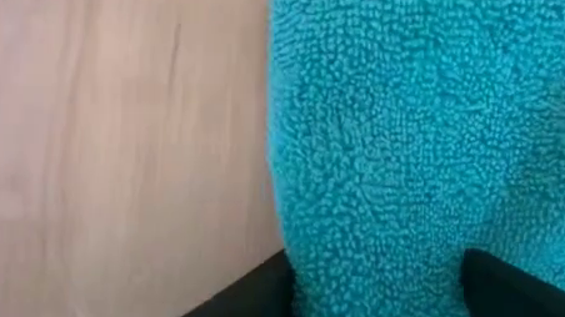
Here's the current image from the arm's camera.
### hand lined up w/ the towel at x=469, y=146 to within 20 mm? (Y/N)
N

